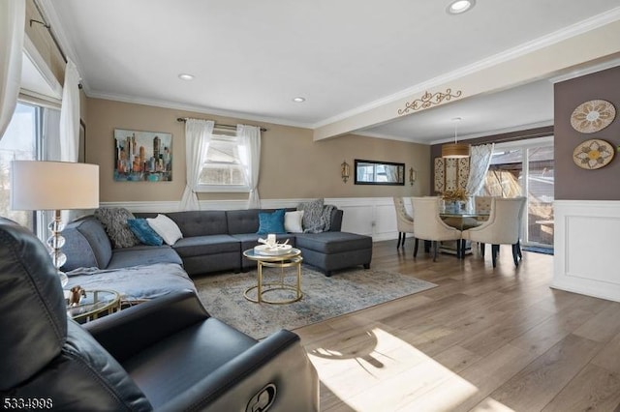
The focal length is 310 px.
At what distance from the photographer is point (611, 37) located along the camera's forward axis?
2.29m

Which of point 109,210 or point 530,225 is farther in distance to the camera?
point 530,225

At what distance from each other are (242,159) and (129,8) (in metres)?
2.94

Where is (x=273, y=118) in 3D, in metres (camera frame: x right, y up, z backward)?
(-0.63, 1.52, -5.32)

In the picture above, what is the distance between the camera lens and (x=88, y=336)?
750 millimetres

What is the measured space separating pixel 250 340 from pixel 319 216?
3.49 meters

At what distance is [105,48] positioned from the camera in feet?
9.24

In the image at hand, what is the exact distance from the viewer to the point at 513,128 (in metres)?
6.02

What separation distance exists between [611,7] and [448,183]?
207 inches

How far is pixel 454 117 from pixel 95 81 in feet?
17.3

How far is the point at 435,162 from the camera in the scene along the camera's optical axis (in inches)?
299

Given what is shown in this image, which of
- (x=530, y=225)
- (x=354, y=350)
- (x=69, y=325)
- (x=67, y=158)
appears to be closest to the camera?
(x=69, y=325)

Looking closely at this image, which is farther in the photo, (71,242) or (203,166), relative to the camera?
(203,166)

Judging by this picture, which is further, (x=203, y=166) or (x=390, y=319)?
(x=203, y=166)

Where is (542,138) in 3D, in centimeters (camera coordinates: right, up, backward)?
(429, 124, -566)

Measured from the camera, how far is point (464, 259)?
484cm

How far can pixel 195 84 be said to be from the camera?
3.74 metres

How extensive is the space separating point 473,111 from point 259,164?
3.56m

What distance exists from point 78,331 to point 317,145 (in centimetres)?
544

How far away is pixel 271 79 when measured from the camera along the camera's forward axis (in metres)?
3.59

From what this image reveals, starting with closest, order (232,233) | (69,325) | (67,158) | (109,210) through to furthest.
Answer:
1. (69,325)
2. (67,158)
3. (109,210)
4. (232,233)

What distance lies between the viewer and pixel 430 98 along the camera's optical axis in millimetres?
3568

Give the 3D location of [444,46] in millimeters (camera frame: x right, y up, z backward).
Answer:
(1210, 1437, -2770)
